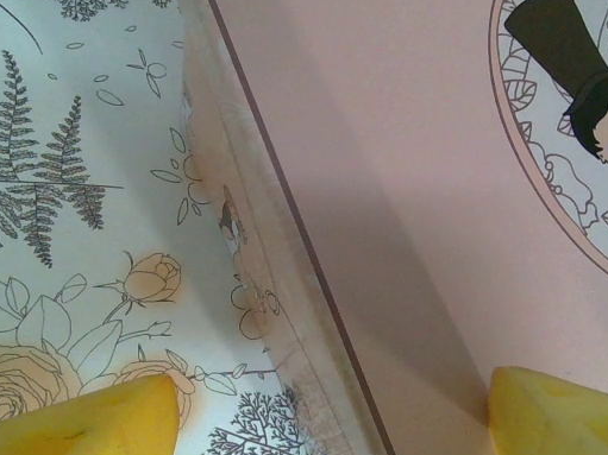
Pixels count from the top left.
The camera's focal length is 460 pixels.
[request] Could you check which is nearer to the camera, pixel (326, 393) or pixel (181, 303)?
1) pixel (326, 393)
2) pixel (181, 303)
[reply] 1
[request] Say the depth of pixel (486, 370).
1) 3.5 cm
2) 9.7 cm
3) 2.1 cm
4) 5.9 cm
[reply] 2
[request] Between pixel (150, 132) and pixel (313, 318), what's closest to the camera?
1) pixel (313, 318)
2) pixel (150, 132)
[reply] 1
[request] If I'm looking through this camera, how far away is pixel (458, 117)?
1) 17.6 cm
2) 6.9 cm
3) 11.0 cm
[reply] 3
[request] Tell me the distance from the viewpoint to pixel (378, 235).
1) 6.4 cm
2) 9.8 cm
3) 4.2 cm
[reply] 2
